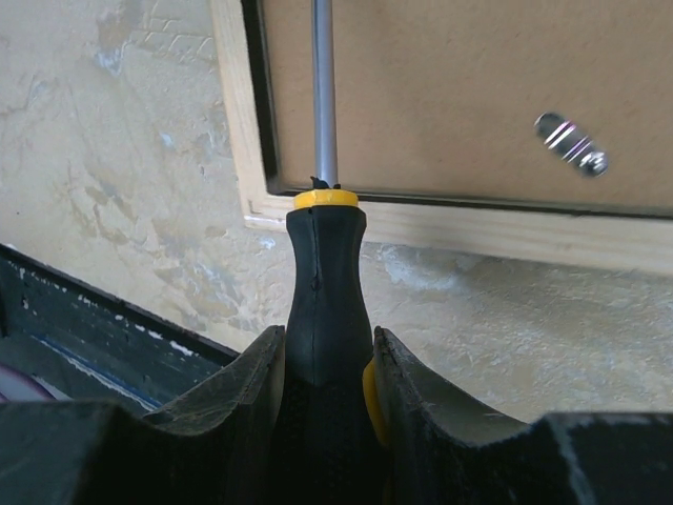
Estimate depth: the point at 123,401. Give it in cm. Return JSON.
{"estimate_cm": 33.5}
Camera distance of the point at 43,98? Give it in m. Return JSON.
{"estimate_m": 0.255}
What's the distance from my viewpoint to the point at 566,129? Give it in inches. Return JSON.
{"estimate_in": 5.1}
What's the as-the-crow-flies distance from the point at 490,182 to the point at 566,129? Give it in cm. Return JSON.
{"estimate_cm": 2.8}
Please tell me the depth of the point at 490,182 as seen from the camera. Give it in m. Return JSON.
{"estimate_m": 0.150}
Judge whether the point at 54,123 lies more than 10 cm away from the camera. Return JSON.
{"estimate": true}
